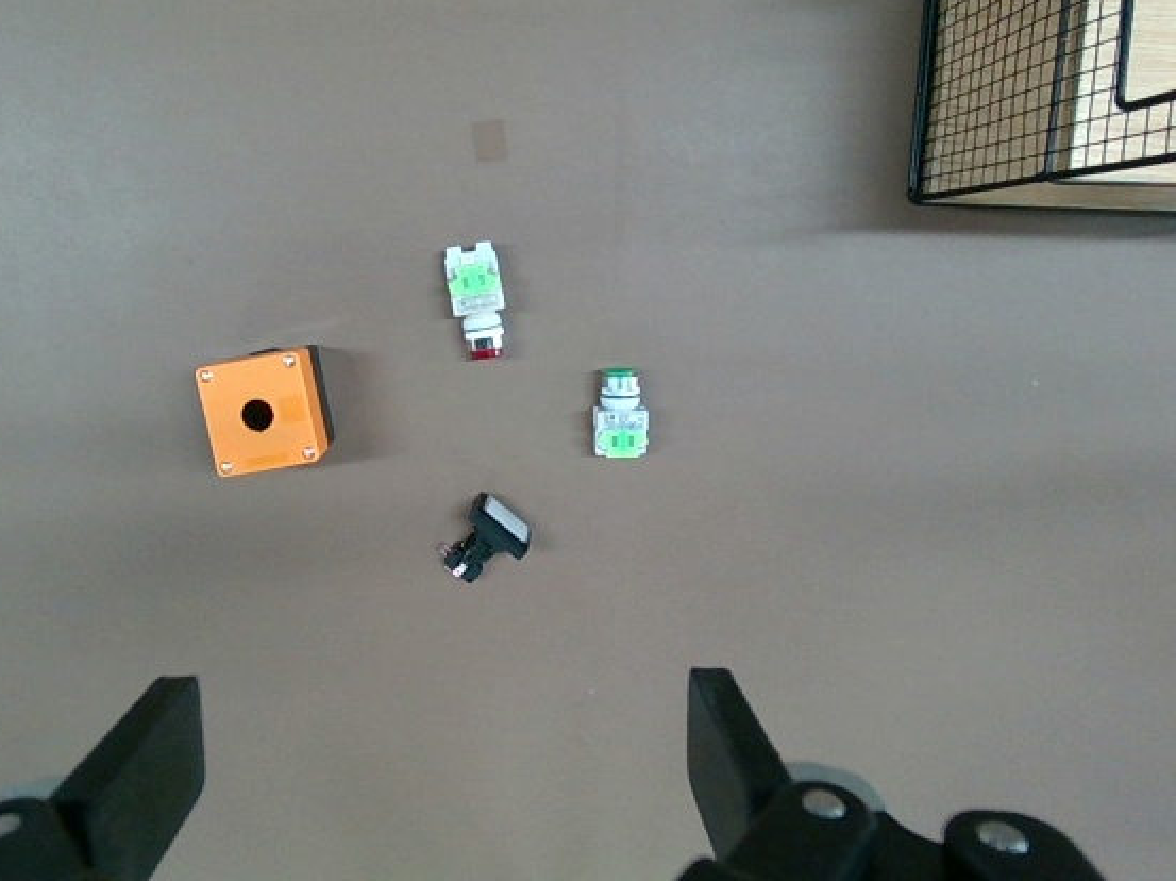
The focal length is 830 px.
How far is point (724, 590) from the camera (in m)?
0.647
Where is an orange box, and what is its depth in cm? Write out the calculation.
Position in the image: (266, 411)
Edges: (207, 424), (326, 399)
Span in pixels = sqrt((326 - 207)**2 + (424 - 399)**2) = 122 px
True span ~ 8.0 cm
Distance from the camera = focal length * true span / span in pixels = 830 * 8.0 / 122 = 54.4 cm
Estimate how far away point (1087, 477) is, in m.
0.643
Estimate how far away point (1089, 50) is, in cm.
44.7
